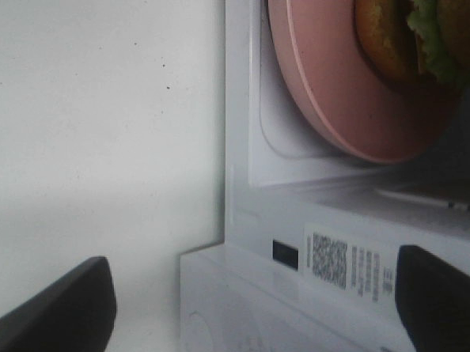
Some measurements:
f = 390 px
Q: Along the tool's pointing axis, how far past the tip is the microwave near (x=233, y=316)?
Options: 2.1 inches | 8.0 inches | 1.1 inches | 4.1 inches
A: 2.1 inches
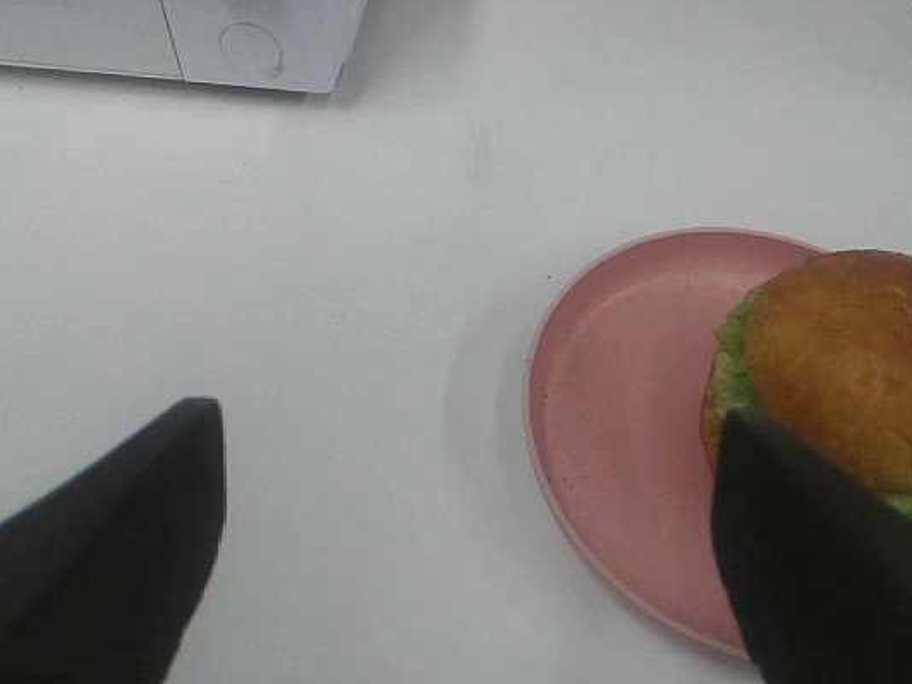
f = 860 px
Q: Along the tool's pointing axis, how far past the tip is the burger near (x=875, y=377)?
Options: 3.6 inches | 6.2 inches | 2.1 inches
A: 6.2 inches
